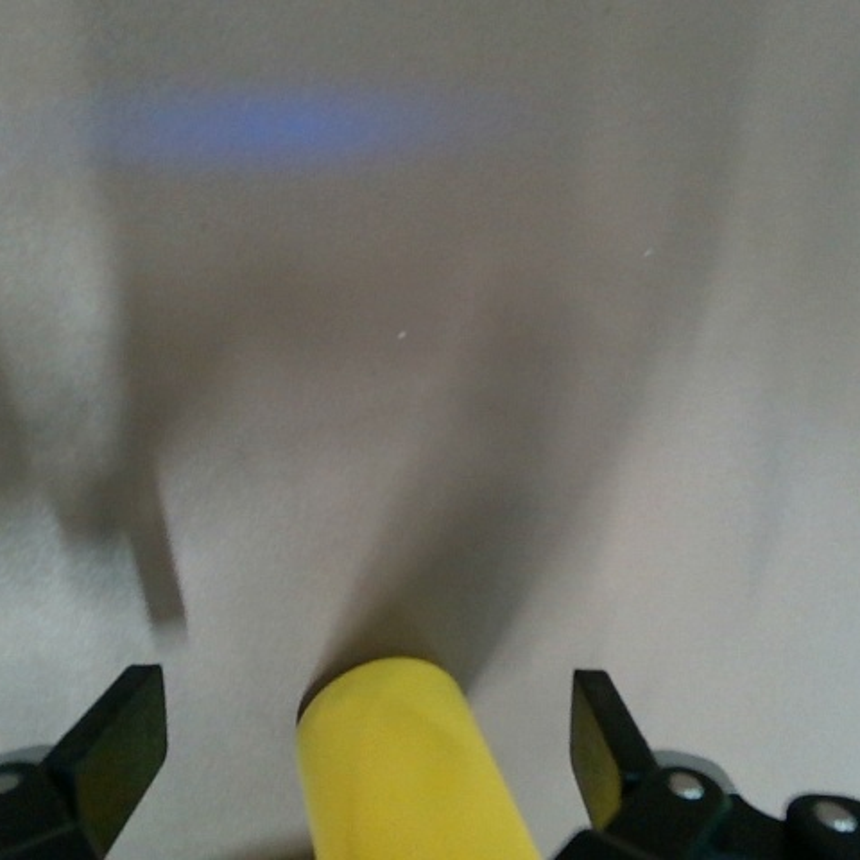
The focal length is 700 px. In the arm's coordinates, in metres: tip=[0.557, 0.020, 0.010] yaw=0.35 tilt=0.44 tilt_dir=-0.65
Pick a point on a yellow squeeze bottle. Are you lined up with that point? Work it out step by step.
Yellow squeeze bottle: at (409, 762)
Going straight down, the gripper lands at: (362, 634)
Gap right in the image ≈ 0.004 m
Gap up in the image ≈ -0.009 m
Image right, in the arm's axes = (cos(yaw), sin(yaw)) = (cos(0.35), sin(0.35)) = (0.939, 0.343)
Image up, in the arm's axes = (-sin(yaw), cos(yaw)) = (-0.343, 0.939)
Move = gap right * image right + gap up * image up = 0.004 * (0.939, 0.343) + (-0.009) * (-0.343, 0.939) = (0.007, -0.007) m
Goal = tip + move = (0.557, 0.020) + (0.007, -0.007) = (0.564, 0.013) m
Length of the move = sqrt(0.007^2 + (-0.007)^2) = 0.010 m
Lined up (within 0.02 m)? 0.010 < 0.02, so yes
